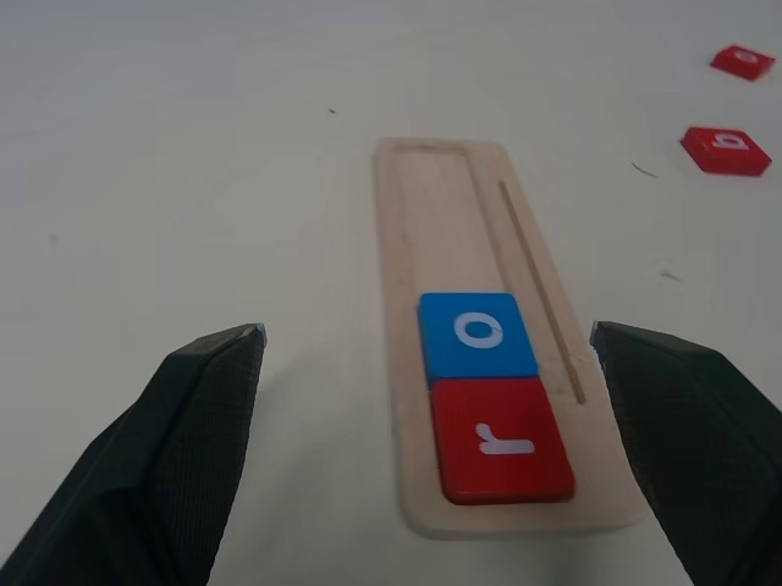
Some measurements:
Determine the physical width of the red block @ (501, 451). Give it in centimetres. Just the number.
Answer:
3.1
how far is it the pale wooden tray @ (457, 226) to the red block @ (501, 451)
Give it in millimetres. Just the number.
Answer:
98
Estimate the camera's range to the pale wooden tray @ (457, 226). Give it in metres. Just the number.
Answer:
0.191
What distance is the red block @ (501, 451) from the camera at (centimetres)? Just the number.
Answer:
11.8
